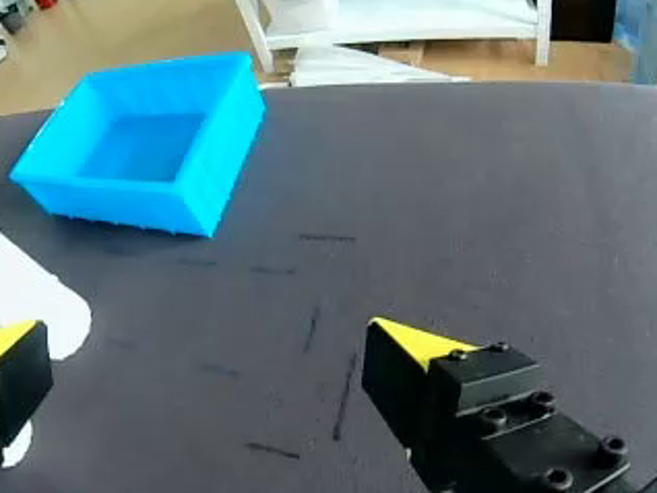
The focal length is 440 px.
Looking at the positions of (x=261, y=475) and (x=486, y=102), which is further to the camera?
(x=486, y=102)

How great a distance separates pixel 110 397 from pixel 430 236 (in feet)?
0.88

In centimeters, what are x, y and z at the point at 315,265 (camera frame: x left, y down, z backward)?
(1.0, 1.4, -32.9)

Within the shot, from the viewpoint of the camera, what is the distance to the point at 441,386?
0.253ft

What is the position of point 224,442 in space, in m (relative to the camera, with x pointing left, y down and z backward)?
(0.062, 0.133, -0.266)

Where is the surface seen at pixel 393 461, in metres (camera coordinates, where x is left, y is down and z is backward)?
(-0.046, 0.132, -0.244)

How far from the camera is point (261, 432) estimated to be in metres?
0.27

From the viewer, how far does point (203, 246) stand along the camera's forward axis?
0.36 m

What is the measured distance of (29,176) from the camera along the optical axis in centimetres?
35.0

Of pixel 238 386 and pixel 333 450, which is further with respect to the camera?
pixel 238 386

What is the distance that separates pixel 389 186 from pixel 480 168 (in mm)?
79

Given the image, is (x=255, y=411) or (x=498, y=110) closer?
(x=255, y=411)

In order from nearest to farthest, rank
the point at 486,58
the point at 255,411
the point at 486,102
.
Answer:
1. the point at 255,411
2. the point at 486,102
3. the point at 486,58

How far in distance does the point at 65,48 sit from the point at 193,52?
4.484 ft

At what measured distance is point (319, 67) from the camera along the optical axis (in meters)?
1.47

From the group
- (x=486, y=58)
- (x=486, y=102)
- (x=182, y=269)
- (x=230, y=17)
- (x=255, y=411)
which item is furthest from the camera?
(x=230, y=17)

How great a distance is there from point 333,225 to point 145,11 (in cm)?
295.5

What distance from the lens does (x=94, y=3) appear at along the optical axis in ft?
9.50

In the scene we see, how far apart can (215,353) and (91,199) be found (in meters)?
0.18

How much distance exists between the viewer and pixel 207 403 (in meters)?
0.28

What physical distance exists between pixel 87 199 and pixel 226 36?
199.7 cm

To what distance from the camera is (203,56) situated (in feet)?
1.27

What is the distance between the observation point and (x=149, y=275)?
352mm
